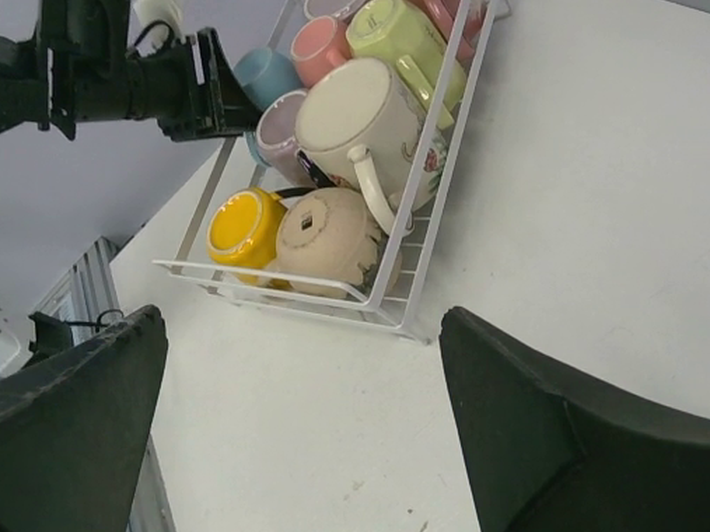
Operator: Which border of the frame, left or right, lies furthest from the yellow cup seen at x=242, y=231?
Robot: right
Operator: Working up from the photo's lower edge, would the pink cup seen at x=321, y=49 be met sooner than the yellow cup seen at x=242, y=231?
Robot: no
Operator: In image coordinates where y increases downward, which object has the smaller y value: the yellow cup seen at x=242, y=231 or the pink cup seen at x=321, y=49?
Robot: the pink cup
